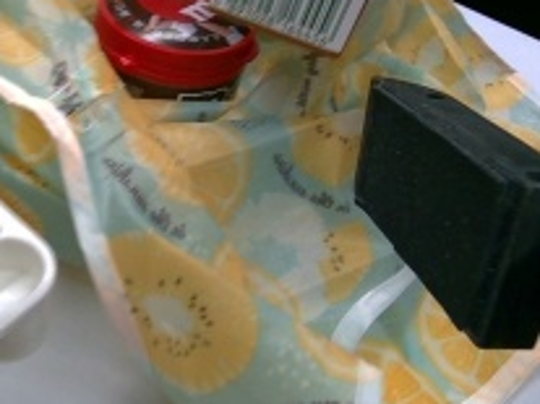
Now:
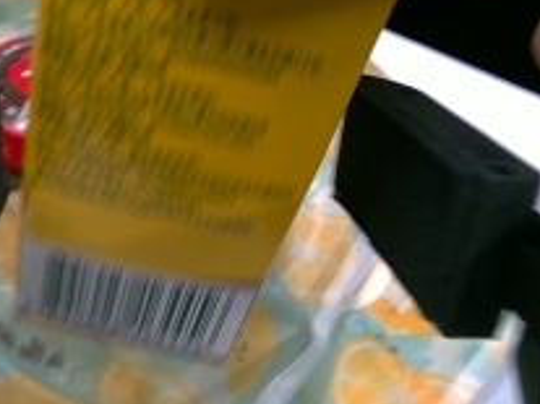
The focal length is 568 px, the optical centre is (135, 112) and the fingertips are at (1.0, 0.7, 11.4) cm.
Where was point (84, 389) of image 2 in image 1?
[204, 258]
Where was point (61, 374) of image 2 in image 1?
[183, 243]
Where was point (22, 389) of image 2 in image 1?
[155, 242]
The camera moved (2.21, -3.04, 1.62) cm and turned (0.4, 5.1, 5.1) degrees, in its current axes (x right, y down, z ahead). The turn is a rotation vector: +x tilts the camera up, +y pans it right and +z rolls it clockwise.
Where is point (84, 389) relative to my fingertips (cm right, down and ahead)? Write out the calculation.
Match in image 1: (204, 258)
Lens distortion: small
With the camera's turn undone = (204, 258) rotated by (-0.4, -5.1, -5.1) degrees = (166, 257)
Parallax in y = 257 - 389 = -132 px
Pixels from centre = 257 - 112 = 145 px
Depth = (focal length × move down - pixels from centre × move ahead) / parallax = (568 × (-3.04) - 145 × 1.62) / (-132) = (-1726.72 - 234.9) / (-132) = -1961.62 / (-132) = 14.9 cm
Right of the camera = (x - centre x) × depth / focal length = (84 - 135) × 14.9 / 568 = -1.3 cm
Down from the camera = (y - centre y) × depth / focal length = (389 - 112) × 14.9 / 568 = 7.3 cm
From the fingertips = (right, down, depth) - fingertips = (-1.3, 7.3, 14.9) - (1.0, 0.7, 11.4) = (-2.3, 6.6, 3.5) cm
Between the fingers? no
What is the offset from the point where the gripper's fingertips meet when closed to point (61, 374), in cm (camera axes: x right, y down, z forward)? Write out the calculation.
Match in image 1: (183, 243)
Lens distortion: small
With the camera's turn undone = (183, 243) rotated by (-0.4, -5.1, -5.1) degrees = (144, 244)
Parallax in y = 244 - 374 = -130 px
Pixels from centre = 244 - 112 = 132 px
Depth = (focal length × move down - pixels from centre × move ahead) / parallax = (568 × (-3.04) - 132 × 1.62) / (-130) = (-1726.72 - 213.84) / (-130) = -1940.56 / (-130) = 14.9 cm
Right of the camera = (x - centre x) × depth / focal length = (61 - 135) × 14.9 / 568 = -1.9 cm
Down from the camera = (y - centre y) × depth / focal length = (374 - 112) × 14.9 / 568 = 6.9 cm
From the fingertips = (right, down, depth) - fingertips = (-1.9, 6.9, 14.9) - (1.0, 0.7, 11.4) = (-2.9, 6.2, 3.5) cm
Between the fingers? no
